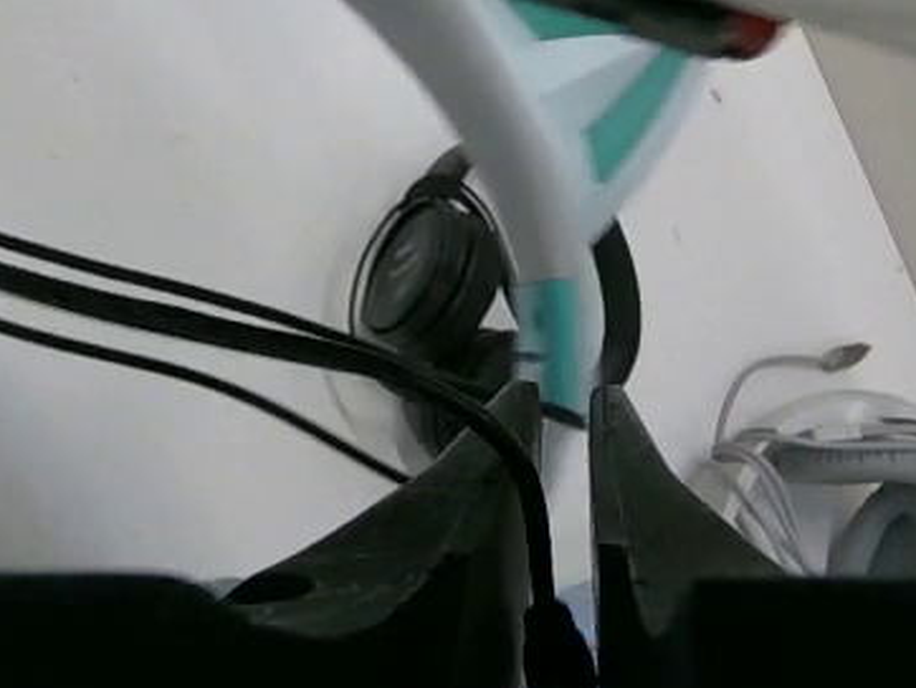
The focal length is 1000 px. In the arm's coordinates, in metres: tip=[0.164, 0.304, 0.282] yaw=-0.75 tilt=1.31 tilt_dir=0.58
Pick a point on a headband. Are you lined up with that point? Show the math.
Headband: pixel (507, 158)
Spot straight below the gripper: (70, 527)
Offset right in the image ≈ -0.005 m (measured parallel to the ground, though from here the point appears right of the landing spot)
Offset up in the image ≈ 0.043 m
Image right, in the arm's axes = (cos(yaw), sin(yaw)) = (cos(-0.75), sin(-0.75)) = (0.732, -0.682)
Image up, in the arm's axes = (-sin(yaw), cos(yaw)) = (0.682, 0.732)
Move = offset right × image right + offset up × image up = -0.005 × (0.732, -0.682) + 0.043 × (0.682, 0.732) = (0.026, 0.035) m
Goal = tip + move = (0.164, 0.304) + (0.026, 0.035) = (0.190, 0.339) m
Length of the move = √(0.026² + 0.035²) = 0.044 m
Lined up (within 0.02 m)? 0.044 ≥ 0.02, so no
